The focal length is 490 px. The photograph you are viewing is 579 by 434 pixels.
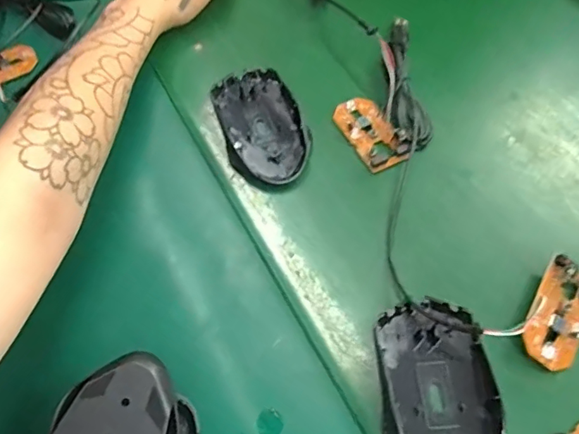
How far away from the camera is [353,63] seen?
0.443 meters

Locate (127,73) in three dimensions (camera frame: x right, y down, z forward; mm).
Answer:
(-119, -105, 351)

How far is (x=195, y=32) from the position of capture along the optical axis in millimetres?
445

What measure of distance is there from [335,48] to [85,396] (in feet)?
1.162

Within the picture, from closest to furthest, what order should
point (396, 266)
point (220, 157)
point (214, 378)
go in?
point (214, 378) → point (396, 266) → point (220, 157)

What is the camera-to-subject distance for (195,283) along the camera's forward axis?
321 millimetres

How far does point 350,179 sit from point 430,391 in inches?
6.32

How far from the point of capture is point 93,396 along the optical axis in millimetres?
259

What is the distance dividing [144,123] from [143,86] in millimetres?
35

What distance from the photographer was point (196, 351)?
0.294 meters

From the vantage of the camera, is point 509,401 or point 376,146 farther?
point 376,146

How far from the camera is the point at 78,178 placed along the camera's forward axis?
0.942 ft

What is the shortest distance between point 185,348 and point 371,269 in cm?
13.5

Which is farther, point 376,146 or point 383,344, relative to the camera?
point 376,146

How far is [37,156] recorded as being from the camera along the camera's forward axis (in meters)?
0.258

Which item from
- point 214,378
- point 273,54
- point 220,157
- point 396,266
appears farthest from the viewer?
point 273,54

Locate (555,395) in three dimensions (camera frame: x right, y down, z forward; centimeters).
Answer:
(15.6, 10.5, 29.3)

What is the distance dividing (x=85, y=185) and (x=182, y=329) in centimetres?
10.8

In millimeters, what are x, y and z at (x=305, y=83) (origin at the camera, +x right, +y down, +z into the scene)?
(14, -118, 432)

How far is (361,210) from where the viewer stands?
363 mm

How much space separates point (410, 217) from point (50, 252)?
9.50 inches

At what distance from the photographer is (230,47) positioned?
1.459ft

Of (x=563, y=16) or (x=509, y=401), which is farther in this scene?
(x=563, y=16)
